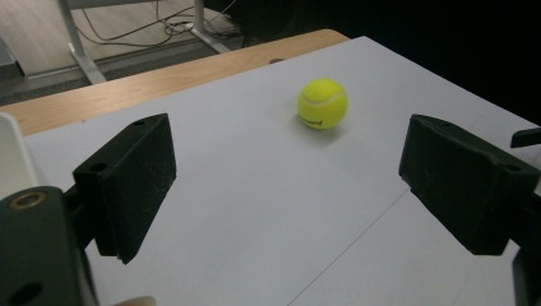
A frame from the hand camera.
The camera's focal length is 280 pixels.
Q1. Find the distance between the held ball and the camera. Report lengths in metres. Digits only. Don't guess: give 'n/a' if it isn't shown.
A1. n/a

